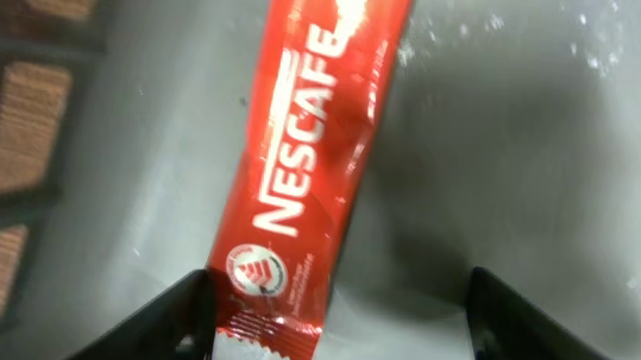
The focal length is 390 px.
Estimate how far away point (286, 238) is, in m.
0.087
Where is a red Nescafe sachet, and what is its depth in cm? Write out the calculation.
Location: (318, 140)
Edges: (248, 119), (366, 152)
Apparent size = sqrt((366 - 248)^2 + (152 - 119)^2) = 123 px
Real size ≈ 2.7 cm
Depth = focal length * real size / apparent size = 390 * 2.7 / 123 = 8.6 cm
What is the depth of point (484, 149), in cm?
9.2
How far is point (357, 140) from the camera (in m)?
0.086
